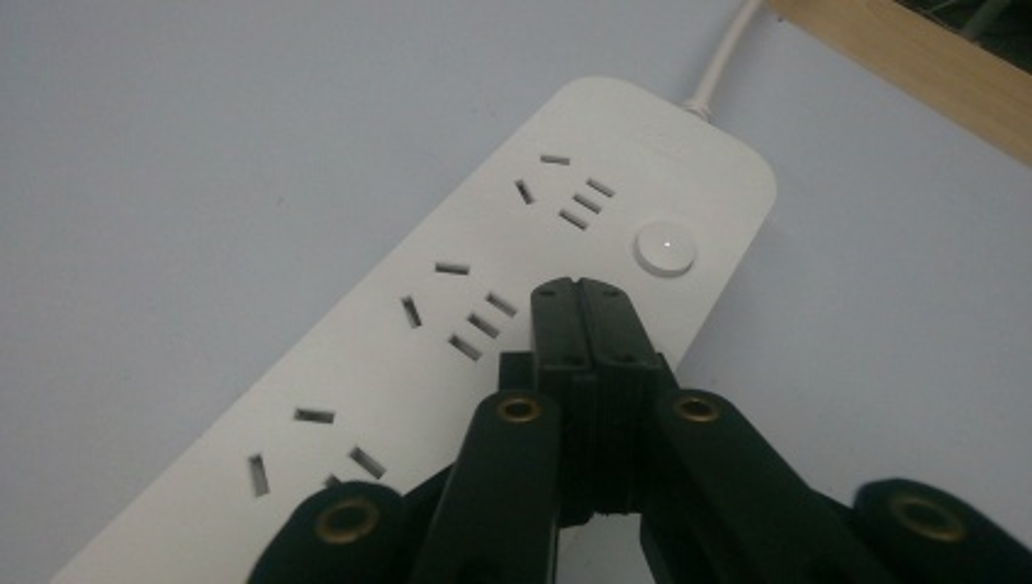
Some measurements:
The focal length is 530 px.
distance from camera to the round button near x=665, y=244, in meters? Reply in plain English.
The camera is separated from the round button near x=665, y=244 by 0.125 meters.

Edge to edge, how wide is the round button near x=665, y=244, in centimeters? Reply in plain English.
A gripper closing on the round button near x=665, y=244 needs an opening of about 1.5 centimeters.

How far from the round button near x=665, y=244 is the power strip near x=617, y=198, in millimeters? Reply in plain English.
As the crow flies, the power strip near x=617, y=198 to the round button near x=665, y=244 is 17 millimeters.

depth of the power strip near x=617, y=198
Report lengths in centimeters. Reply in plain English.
The power strip near x=617, y=198 has a depth from the camera of 13.2 centimeters.

